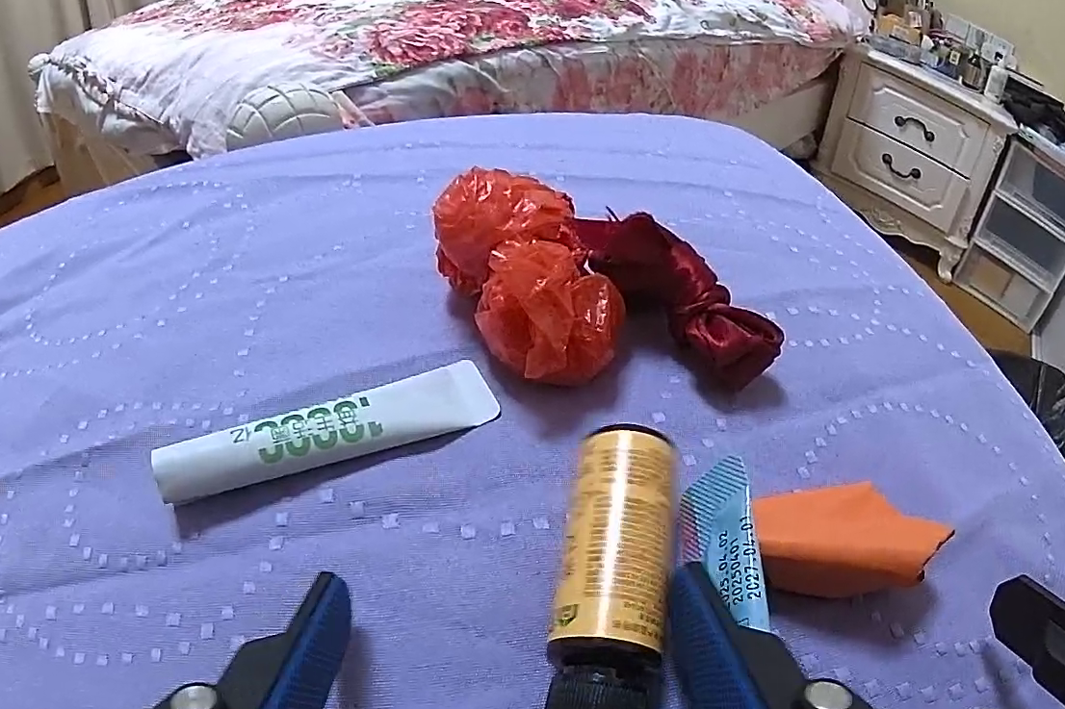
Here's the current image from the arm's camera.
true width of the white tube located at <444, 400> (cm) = 1.5
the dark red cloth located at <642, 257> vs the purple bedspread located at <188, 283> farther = purple bedspread
